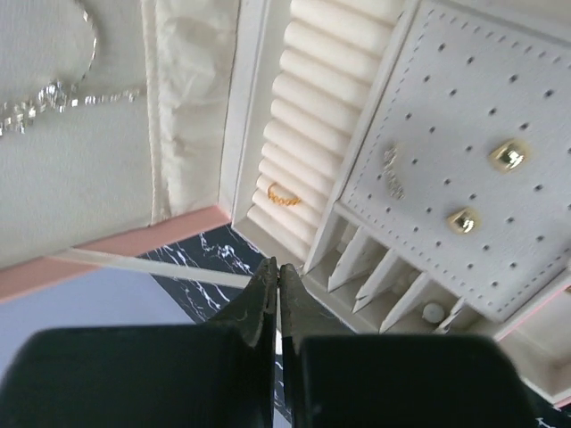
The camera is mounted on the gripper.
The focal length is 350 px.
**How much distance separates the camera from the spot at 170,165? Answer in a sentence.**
The camera is separated from the spot at 170,165 by 20.8 centimeters.

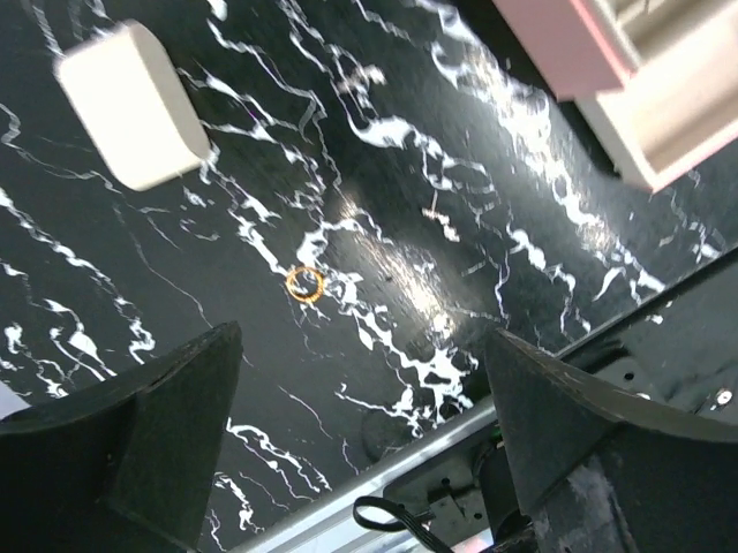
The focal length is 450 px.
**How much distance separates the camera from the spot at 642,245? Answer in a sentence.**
The camera is separated from the spot at 642,245 by 26.2 centimeters.

